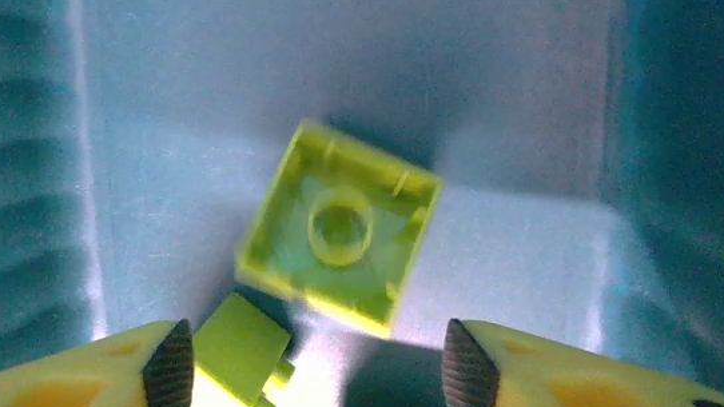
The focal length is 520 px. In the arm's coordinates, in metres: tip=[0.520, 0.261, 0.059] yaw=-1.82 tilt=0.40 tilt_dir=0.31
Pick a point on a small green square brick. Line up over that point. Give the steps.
Small green square brick: pixel (333, 239)
Spot straight below the gripper: (334, 311)
Offset right in the image: about -0.001 m
Offset up in the image: about 0.013 m
Image right, in the arm's axes = (cos(yaw), sin(yaw)) = (cos(-1.82), sin(-1.82)) = (-0.247, -0.969)
Image up, in the arm's axes = (-sin(yaw), cos(yaw)) = (0.969, -0.247)
Move = offset right * image right + offset up * image up = -0.001 * (-0.247, -0.969) + 0.013 * (0.969, -0.247) = (0.013, -0.002) m
Goal = tip + move = (0.520, 0.261) + (0.013, -0.002) = (0.533, 0.259) m
Distance to move = sqrt(0.013^2 + (-0.002)^2) = 0.013 m
Already lined up (within 0.02 m)? 0.013 < 0.02, so yes
